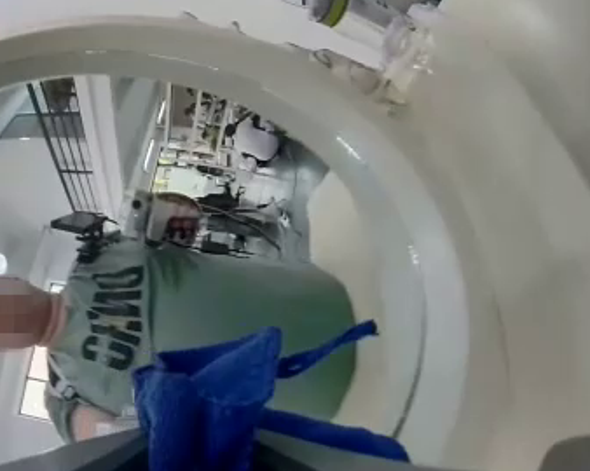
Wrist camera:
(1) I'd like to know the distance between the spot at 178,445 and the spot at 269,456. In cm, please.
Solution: 3.2 cm
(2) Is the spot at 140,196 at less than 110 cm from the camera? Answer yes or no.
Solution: yes
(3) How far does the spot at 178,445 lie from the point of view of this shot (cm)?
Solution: 6.2 cm
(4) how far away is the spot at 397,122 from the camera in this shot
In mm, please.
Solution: 299 mm
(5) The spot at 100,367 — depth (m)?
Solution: 0.354 m
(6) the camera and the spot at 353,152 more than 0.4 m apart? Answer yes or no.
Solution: no
